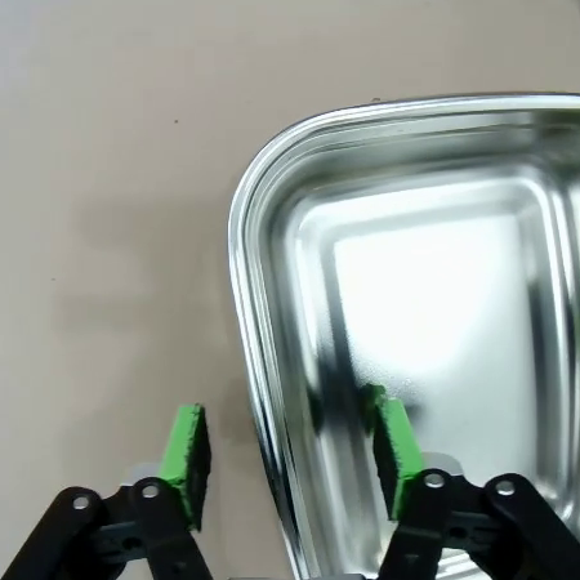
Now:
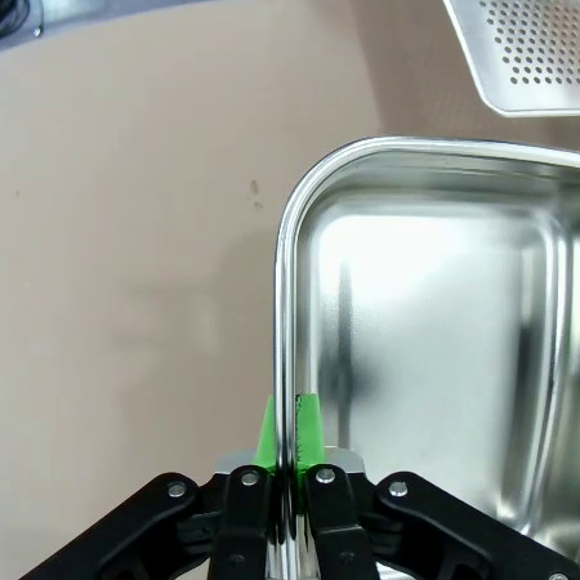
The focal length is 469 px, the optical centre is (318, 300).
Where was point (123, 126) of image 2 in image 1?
[106, 15]
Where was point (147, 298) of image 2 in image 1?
[178, 340]
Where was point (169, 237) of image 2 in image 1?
[211, 218]
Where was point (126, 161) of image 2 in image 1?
[116, 76]
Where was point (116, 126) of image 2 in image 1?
[94, 17]
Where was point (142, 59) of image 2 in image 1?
out of view
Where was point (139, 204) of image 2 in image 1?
[146, 154]
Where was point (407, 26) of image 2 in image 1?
out of view
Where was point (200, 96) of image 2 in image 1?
out of view
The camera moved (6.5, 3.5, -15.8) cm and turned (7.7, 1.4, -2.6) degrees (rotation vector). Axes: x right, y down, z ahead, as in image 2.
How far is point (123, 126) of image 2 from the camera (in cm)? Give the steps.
Same point in image 1: (106, 15)
Lens distortion: too large to triangulate
Depth by eye: about 31.9 cm
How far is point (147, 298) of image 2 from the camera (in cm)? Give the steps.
Same point in image 1: (178, 340)
Lens distortion: too large to triangulate
Depth by eye: about 31.8 cm
